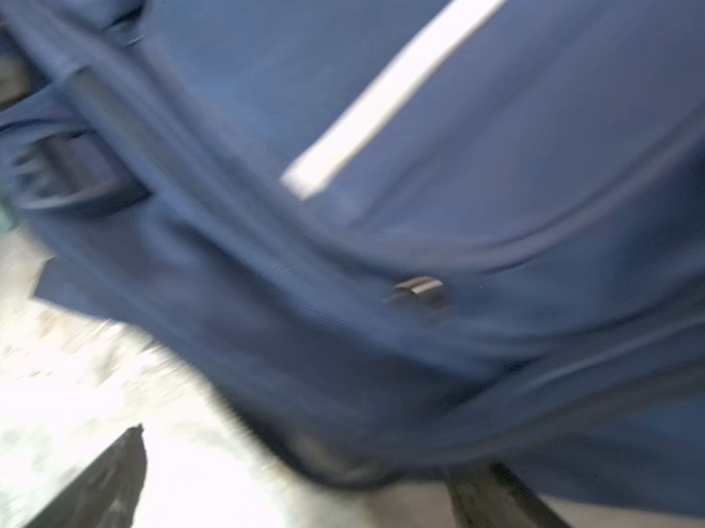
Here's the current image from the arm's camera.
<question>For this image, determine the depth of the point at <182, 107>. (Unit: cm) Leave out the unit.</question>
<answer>11</answer>
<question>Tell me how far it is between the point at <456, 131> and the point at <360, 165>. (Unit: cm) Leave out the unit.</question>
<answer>3</answer>
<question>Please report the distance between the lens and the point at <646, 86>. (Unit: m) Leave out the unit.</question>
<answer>0.09</answer>
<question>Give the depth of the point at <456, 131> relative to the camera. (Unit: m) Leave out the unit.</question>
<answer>0.10</answer>
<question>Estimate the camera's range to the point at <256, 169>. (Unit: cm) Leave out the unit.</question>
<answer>10</answer>
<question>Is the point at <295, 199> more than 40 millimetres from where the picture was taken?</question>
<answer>Yes</answer>
